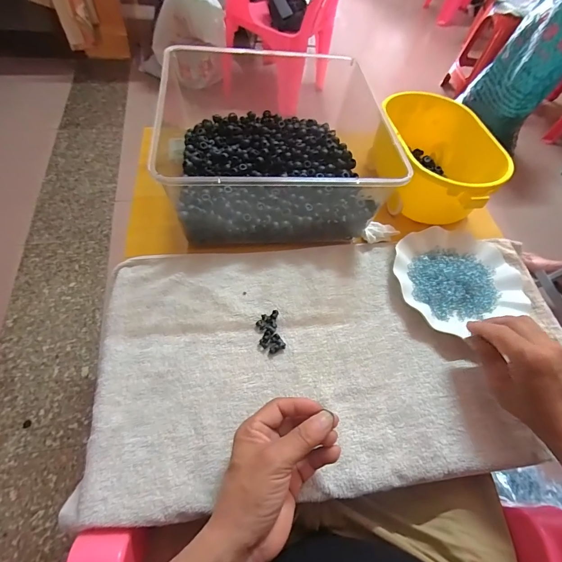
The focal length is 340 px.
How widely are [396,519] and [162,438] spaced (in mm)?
275

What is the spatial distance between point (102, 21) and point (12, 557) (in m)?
1.98

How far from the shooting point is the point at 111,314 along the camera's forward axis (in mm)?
415

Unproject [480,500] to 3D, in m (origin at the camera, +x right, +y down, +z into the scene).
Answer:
(0.229, 0.251, 0.388)

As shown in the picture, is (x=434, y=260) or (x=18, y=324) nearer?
(x=434, y=260)

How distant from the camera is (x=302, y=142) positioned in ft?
1.85

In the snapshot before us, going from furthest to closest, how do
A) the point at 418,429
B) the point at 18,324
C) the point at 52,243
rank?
the point at 52,243 > the point at 18,324 > the point at 418,429

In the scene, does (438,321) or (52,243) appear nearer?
(438,321)

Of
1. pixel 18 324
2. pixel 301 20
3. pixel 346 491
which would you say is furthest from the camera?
pixel 301 20

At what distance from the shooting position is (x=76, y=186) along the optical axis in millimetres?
1206

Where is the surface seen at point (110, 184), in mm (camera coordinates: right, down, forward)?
(-622, -352, 1233)

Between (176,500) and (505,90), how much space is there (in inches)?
66.40

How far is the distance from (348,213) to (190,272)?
23.1 cm

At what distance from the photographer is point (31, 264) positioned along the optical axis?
1006 mm

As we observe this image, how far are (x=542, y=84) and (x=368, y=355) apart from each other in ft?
4.63

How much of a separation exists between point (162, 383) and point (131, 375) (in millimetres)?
36

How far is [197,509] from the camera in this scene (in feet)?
1.04

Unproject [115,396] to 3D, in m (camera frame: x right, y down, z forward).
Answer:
(-0.178, 0.124, 0.363)

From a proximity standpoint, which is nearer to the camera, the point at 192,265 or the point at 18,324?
the point at 192,265

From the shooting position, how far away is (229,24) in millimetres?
1382

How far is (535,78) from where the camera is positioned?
3.999 ft

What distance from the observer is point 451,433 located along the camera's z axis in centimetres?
37.3

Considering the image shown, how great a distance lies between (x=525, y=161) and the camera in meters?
1.52
